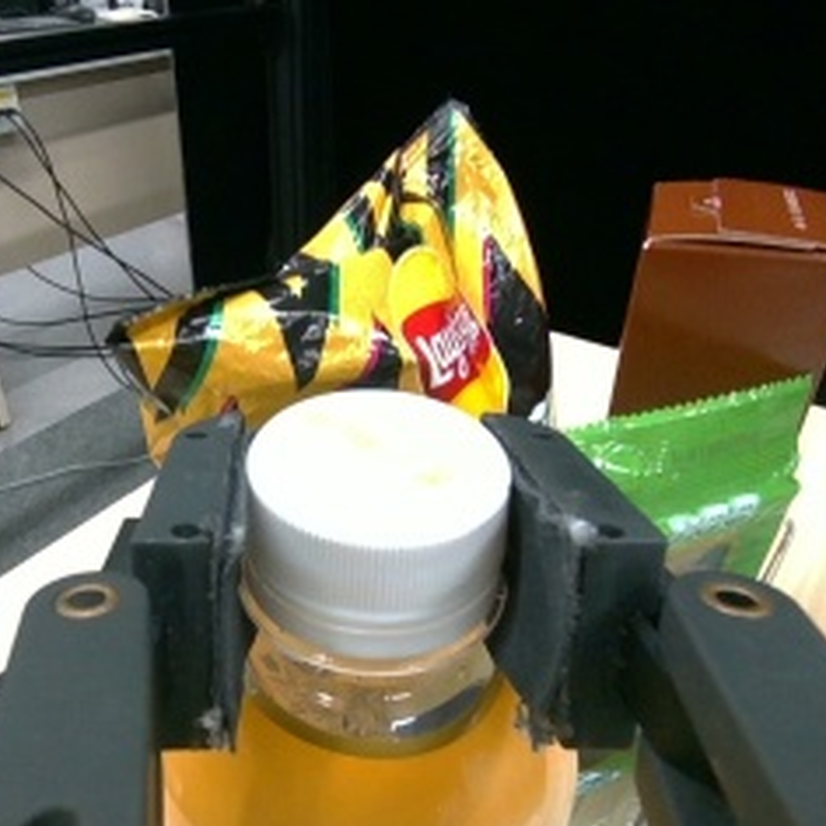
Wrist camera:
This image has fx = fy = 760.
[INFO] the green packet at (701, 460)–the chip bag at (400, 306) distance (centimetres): 8.5
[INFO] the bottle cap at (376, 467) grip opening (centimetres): 2.8
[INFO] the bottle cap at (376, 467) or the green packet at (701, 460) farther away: green packet
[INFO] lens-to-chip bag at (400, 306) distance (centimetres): 20.1
